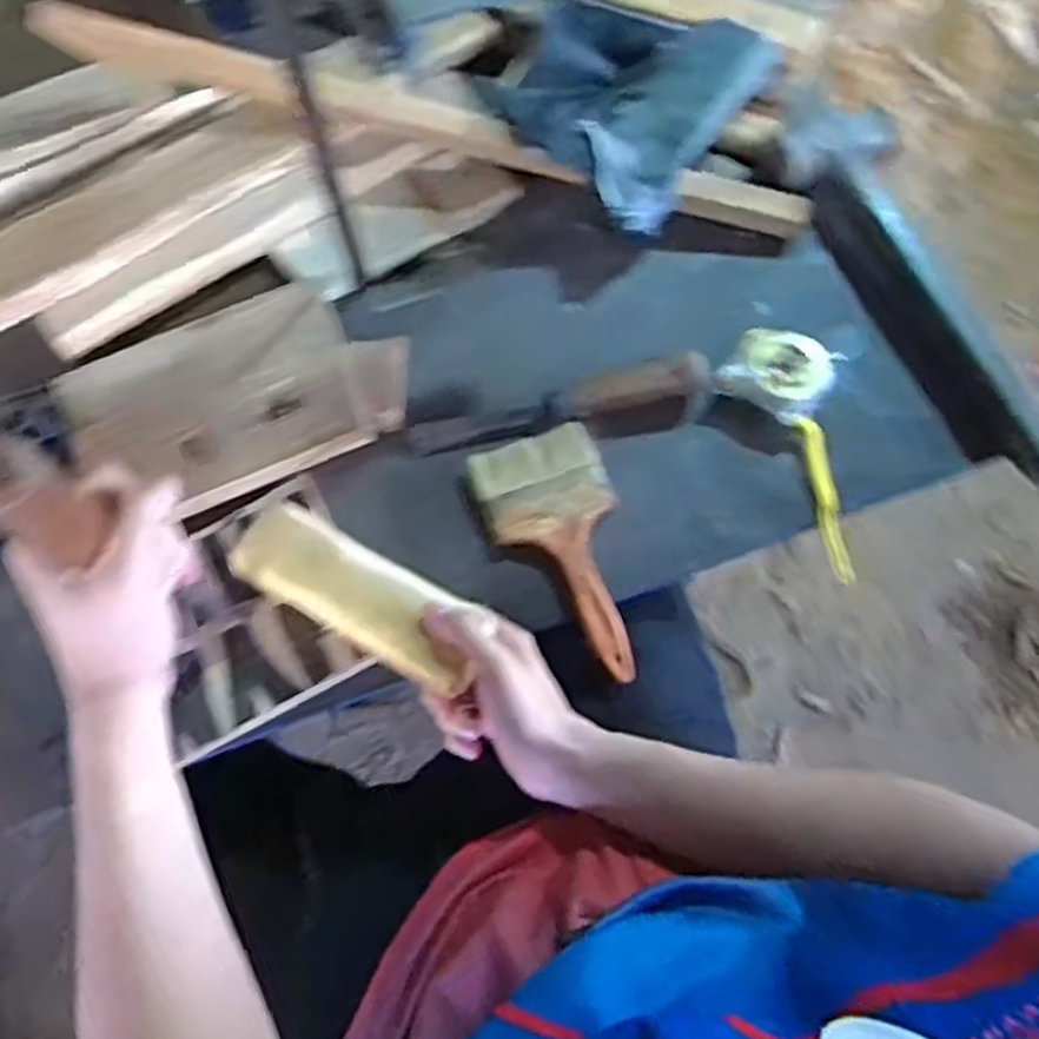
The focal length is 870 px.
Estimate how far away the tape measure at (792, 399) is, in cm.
65.5
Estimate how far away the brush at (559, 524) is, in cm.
62.2
